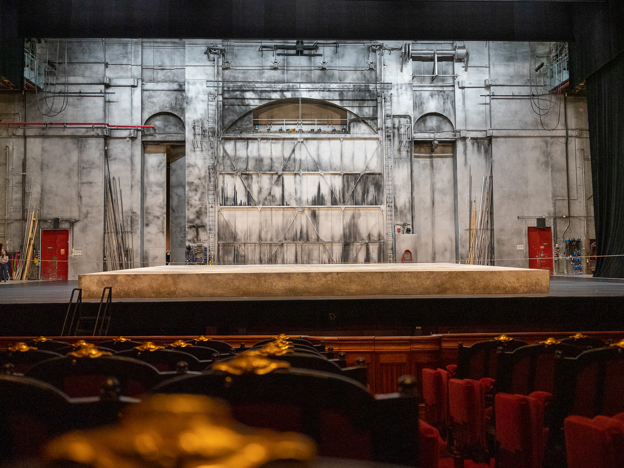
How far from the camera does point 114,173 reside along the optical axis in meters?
20.3

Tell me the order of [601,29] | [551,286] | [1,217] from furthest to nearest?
[1,217] > [601,29] > [551,286]

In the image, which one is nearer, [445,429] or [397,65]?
[445,429]

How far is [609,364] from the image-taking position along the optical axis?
7.42 feet

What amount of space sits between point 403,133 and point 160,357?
18.8 meters

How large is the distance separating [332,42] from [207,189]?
23.7 ft

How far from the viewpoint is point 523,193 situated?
20.2 meters

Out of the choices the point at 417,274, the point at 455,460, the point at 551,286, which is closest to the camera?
the point at 455,460

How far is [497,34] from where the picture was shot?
575 inches

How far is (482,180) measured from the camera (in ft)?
67.0

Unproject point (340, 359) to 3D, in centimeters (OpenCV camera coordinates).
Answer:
(13, 59, 255)

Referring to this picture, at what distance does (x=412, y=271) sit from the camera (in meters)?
7.90

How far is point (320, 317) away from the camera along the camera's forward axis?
6.88 meters

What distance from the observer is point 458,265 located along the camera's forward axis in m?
10.9

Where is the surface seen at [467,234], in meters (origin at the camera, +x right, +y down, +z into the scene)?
(5.82, 0.01, 20.31)

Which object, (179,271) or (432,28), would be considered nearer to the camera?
(179,271)

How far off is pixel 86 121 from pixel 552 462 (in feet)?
68.9

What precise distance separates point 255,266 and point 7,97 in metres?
13.8

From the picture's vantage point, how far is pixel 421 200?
20624 mm

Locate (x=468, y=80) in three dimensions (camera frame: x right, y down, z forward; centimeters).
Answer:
(594, -584, 2066)

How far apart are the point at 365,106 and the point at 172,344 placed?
18.6 metres

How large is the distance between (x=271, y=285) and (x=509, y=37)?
35.9 feet

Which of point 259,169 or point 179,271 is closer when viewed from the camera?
point 179,271
